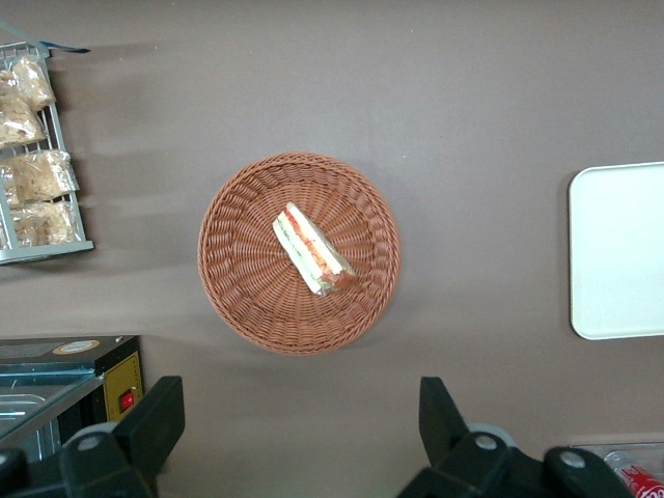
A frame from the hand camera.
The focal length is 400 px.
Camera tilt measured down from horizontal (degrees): 84
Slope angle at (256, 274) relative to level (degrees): 2
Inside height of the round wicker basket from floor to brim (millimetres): 45
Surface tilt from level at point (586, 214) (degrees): 0
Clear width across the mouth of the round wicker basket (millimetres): 275
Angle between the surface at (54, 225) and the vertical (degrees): 76
